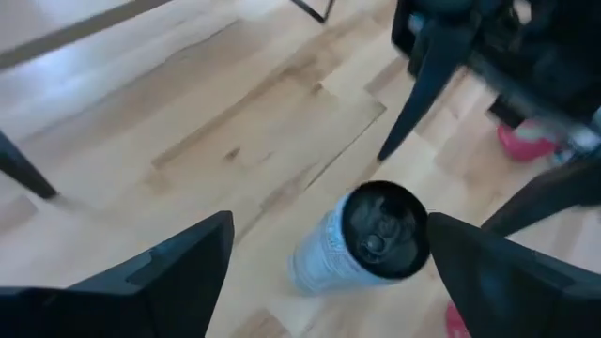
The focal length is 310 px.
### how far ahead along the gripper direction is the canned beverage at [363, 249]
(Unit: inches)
Roughly 1.6 inches.

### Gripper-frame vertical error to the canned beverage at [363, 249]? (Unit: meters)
Down 0.038 meters.

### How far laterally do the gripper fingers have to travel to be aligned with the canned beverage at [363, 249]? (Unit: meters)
Right 0.022 meters.

